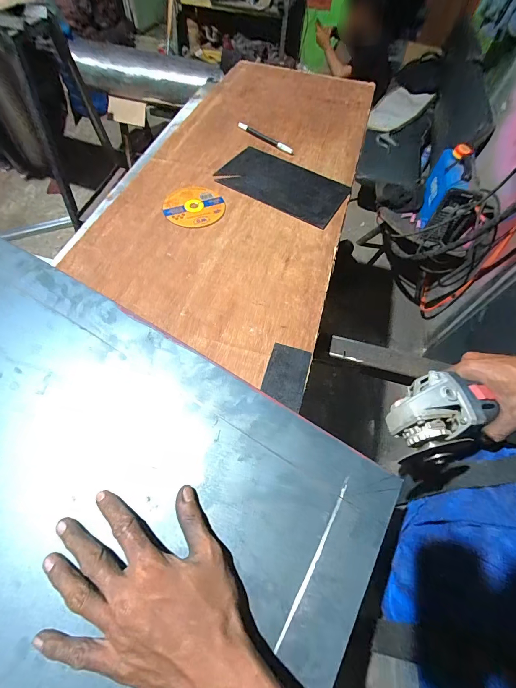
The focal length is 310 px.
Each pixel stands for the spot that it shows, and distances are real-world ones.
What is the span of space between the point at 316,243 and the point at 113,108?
6.435 ft

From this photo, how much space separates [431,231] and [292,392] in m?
1.315

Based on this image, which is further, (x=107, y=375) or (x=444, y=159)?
(x=444, y=159)

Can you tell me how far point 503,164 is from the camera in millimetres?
1432

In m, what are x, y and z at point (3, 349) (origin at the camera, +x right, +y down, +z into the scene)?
(-0.307, 0.006, 0.372)

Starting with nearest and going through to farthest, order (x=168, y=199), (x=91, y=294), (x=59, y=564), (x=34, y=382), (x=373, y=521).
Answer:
(x=59, y=564) → (x=373, y=521) → (x=34, y=382) → (x=91, y=294) → (x=168, y=199)

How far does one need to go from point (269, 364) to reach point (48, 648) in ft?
1.006

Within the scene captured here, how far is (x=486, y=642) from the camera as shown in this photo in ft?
0.932

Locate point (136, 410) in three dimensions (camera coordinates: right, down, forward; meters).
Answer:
(-0.134, 0.073, 0.343)

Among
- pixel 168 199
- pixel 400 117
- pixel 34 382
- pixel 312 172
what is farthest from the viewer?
pixel 400 117

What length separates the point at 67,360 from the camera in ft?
1.198

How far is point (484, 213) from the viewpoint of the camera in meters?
1.281

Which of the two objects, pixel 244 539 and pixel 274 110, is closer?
pixel 244 539

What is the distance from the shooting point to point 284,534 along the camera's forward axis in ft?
0.960

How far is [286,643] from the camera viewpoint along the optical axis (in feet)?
0.844

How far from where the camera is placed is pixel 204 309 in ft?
1.388

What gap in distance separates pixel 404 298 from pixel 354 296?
28.7cm

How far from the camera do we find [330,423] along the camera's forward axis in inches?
54.44

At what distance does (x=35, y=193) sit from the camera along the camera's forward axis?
6.694ft

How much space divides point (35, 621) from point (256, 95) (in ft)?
3.311

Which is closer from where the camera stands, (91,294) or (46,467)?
(46,467)

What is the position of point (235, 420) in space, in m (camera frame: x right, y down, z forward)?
(-0.025, 0.084, 0.341)

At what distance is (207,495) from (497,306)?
1259mm
